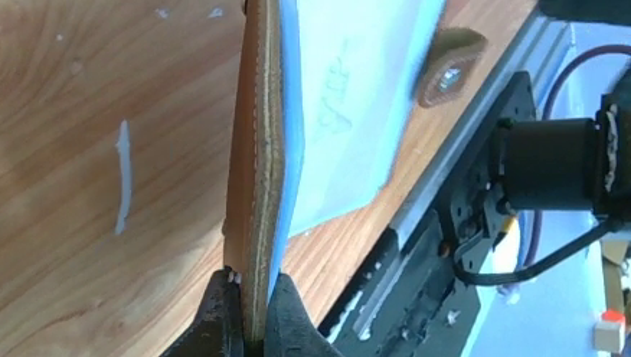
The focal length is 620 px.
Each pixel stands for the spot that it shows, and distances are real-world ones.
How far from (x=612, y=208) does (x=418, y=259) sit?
5.06 inches

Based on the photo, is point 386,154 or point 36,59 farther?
point 386,154

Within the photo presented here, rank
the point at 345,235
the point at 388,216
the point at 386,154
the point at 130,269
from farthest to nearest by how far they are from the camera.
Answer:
the point at 388,216 → the point at 345,235 → the point at 386,154 → the point at 130,269

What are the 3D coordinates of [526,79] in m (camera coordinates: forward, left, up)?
(0.519, -0.167, 0.078)

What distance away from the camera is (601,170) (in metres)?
0.396

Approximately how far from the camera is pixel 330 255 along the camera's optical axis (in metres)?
0.280

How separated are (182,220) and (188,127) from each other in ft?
0.102

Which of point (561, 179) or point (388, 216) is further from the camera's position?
point (561, 179)

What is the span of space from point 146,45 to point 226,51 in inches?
1.51

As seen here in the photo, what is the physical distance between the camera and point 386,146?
206mm

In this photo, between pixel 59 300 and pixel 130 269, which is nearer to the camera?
pixel 59 300

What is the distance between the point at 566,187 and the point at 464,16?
0.130 metres

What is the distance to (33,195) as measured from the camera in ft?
0.513

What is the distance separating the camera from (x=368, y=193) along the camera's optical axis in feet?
0.714

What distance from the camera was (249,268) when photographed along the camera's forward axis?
0.348 ft

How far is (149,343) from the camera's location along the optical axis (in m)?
0.188

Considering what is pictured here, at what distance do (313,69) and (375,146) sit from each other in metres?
0.046

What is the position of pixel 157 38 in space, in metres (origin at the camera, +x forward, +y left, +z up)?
(0.194, 0.050, 0.044)

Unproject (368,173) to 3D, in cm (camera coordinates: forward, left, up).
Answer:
(21.0, -1.7, 0.1)

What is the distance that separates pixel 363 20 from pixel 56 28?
8.2 centimetres

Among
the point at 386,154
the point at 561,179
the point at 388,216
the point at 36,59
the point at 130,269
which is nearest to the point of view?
the point at 36,59

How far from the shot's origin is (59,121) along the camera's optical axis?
0.163 metres

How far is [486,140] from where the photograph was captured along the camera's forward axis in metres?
0.429
